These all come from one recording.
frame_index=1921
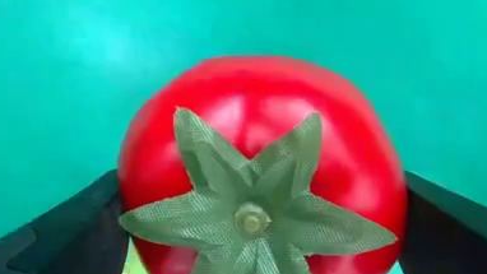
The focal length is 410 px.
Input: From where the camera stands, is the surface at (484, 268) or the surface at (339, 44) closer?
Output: the surface at (484, 268)
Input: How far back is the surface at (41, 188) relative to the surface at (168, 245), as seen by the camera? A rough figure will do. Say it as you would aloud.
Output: thirteen centimetres
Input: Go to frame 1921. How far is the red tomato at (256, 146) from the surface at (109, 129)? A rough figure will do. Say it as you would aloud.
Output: fifteen centimetres
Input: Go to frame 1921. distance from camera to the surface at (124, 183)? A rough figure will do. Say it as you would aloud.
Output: nine centimetres
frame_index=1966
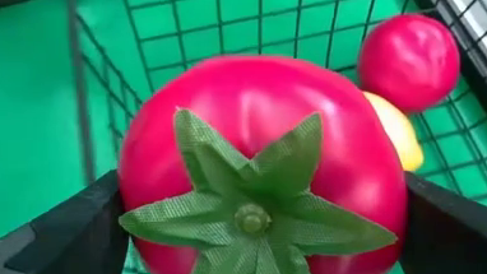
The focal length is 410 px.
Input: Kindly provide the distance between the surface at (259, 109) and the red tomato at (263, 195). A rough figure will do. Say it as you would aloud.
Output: two centimetres
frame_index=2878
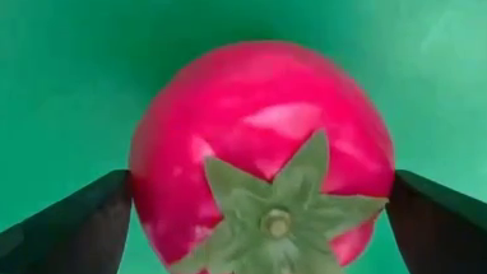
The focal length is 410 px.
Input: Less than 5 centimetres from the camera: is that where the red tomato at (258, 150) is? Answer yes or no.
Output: no
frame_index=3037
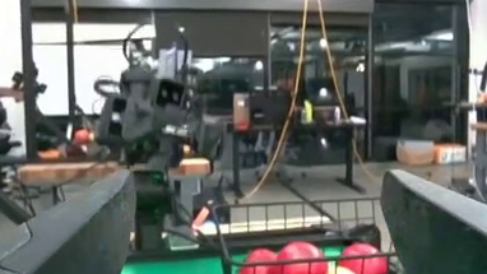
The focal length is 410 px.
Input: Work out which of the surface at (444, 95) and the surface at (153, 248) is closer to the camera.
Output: the surface at (153, 248)
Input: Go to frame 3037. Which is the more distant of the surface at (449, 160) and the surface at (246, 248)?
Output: the surface at (449, 160)
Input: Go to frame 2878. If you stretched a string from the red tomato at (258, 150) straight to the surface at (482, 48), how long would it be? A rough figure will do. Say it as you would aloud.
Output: ten centimetres
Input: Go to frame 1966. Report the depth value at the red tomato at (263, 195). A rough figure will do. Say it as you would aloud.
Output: eight centimetres
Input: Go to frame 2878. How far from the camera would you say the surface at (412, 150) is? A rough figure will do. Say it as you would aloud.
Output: sixteen centimetres
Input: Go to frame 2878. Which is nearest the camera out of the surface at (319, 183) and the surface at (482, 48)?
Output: the surface at (319, 183)
